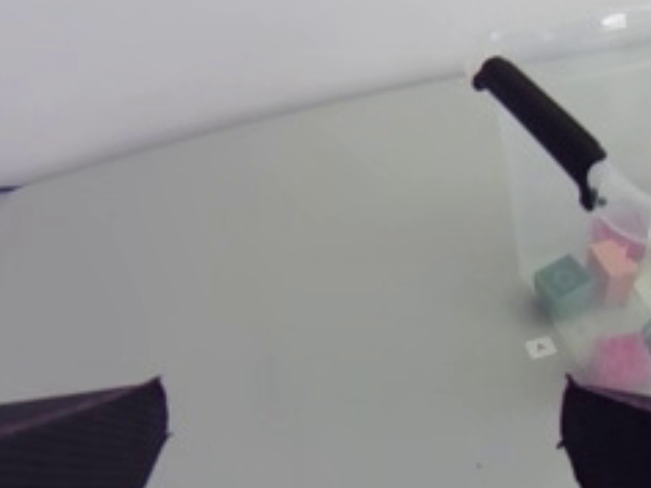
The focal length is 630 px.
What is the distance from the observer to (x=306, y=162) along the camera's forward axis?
60.0cm

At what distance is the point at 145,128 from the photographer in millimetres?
673

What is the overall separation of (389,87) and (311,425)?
426 mm

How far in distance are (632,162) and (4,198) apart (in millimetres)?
654

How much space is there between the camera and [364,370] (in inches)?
16.17

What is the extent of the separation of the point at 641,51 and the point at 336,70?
36.1 cm

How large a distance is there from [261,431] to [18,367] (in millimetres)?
229

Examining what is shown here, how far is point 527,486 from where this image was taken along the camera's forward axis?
325 millimetres

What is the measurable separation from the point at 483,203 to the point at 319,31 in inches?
10.40

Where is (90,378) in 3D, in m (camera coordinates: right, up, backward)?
(-0.179, -0.102, -0.446)

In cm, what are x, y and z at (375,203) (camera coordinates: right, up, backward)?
(4.3, 3.4, -53.7)

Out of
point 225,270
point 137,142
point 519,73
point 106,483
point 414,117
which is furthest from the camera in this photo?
point 137,142

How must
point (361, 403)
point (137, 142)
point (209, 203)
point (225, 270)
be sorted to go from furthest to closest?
point (137, 142), point (209, 203), point (225, 270), point (361, 403)

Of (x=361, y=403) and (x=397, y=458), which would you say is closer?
(x=397, y=458)

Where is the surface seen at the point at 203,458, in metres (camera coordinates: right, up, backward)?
(-0.079, -0.137, -0.380)

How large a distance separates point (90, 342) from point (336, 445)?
0.742ft

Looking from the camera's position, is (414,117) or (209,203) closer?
(209,203)

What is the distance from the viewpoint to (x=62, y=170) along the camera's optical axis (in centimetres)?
68.8

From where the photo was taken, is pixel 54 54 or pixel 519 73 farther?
pixel 54 54

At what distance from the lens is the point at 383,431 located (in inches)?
14.66

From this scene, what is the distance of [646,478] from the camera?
0.074 m

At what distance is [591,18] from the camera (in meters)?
0.359

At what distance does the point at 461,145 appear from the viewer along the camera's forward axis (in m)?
0.578
